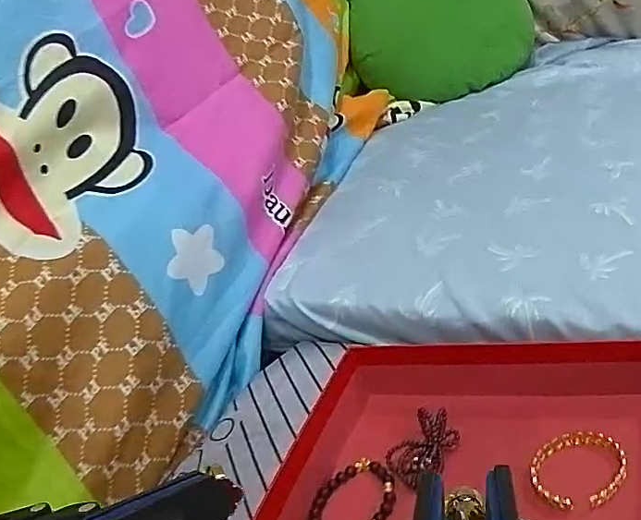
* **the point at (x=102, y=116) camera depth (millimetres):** 518
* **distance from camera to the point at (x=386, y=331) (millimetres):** 474
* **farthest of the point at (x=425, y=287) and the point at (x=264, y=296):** point at (x=264, y=296)
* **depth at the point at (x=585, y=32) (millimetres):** 956
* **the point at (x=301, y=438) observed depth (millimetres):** 355
